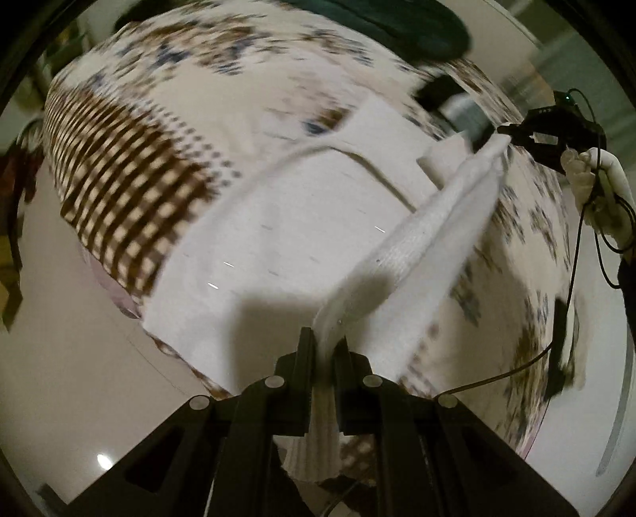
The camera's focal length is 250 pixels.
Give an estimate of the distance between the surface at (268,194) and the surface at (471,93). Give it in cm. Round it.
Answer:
88 centimetres
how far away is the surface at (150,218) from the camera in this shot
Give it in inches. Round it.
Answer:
9 inches
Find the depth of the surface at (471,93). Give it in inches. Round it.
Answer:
23 inches
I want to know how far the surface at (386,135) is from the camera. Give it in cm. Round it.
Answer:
35 centimetres
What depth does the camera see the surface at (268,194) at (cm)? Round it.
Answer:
26 centimetres
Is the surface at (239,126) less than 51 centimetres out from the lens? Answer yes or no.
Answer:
yes
